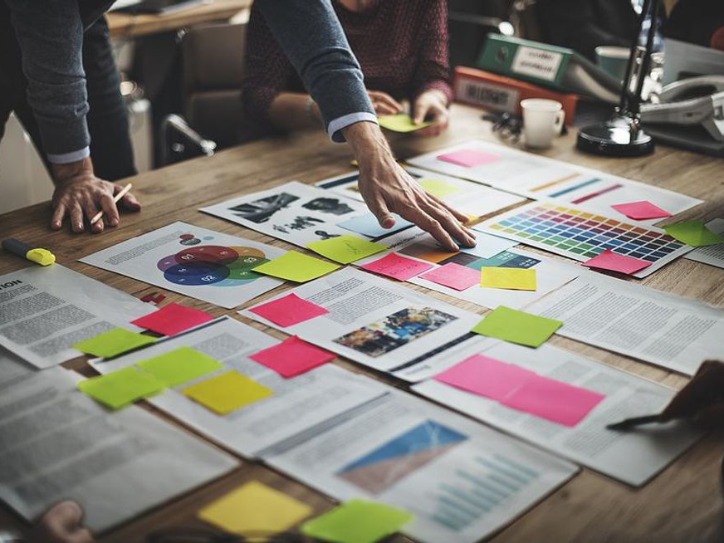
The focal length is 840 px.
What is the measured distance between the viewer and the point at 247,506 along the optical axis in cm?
88

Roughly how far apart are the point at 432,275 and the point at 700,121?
3.60ft

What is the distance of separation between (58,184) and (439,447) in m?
1.07

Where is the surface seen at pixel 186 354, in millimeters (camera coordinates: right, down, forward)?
(-241, 113, 1155)

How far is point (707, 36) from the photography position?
7.33 feet

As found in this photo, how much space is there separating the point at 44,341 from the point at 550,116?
136 cm

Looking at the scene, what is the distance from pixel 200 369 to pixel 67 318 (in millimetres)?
263

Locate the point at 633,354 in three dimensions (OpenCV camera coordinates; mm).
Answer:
(380, 116, 1187)

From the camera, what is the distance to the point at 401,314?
128 cm

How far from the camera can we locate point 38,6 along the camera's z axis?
1.57 m

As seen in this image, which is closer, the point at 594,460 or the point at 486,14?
the point at 594,460

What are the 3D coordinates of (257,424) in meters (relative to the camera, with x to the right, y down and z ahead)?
(-0.12, 0.18, 1.01)

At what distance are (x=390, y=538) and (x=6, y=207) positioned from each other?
2544mm

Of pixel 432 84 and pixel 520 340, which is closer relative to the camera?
pixel 520 340

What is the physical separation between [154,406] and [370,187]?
0.72 metres

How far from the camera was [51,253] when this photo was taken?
147 centimetres

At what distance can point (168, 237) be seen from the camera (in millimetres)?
1557

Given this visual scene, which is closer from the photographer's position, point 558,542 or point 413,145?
point 558,542

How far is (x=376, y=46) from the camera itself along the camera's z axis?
2.36m

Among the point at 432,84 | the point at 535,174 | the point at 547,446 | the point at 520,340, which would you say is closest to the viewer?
the point at 547,446

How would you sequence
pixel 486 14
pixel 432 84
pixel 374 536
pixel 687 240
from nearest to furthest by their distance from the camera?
pixel 374 536
pixel 687 240
pixel 432 84
pixel 486 14

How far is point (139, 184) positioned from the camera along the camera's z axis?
1.81 m

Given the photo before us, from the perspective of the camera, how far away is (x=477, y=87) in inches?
94.8
